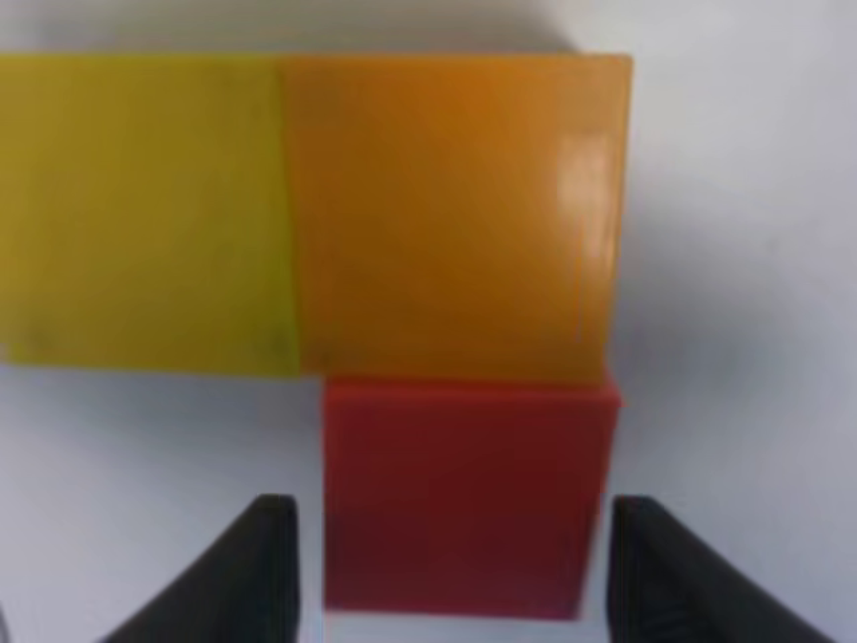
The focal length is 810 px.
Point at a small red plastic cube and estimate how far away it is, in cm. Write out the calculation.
Position in the image: (466, 498)
Edges: (325, 499), (599, 502)
Span in pixels = sqrt((599 - 325)^2 + (502 - 499)^2) = 274 px
True span: about 4.1 cm
Depth = focal length * true span / span in pixels = 810 * 4.1 / 274 = 12.1 cm
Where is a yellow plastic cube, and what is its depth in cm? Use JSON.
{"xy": [141, 208], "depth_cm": 11.1}
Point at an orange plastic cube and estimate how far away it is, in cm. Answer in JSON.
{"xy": [455, 215], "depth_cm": 10.8}
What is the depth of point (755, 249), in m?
0.143
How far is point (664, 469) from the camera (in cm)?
16.4
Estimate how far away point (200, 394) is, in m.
0.159
